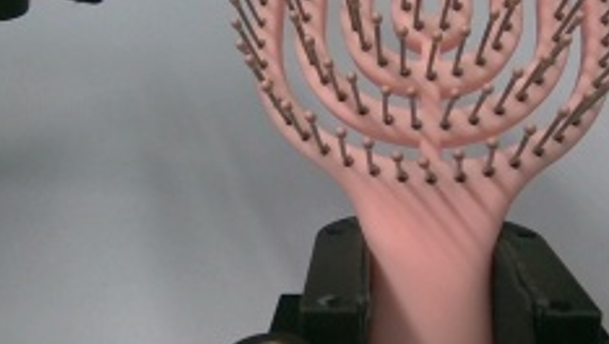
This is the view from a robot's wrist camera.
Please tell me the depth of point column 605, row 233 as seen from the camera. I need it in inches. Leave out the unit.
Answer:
8.7
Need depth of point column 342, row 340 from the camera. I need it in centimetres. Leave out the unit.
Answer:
7.1
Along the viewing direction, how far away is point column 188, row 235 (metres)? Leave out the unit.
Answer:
0.255
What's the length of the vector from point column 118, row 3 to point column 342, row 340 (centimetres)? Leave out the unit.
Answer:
39.4
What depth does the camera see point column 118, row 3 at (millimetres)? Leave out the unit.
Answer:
416
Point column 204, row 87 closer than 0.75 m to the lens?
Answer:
yes
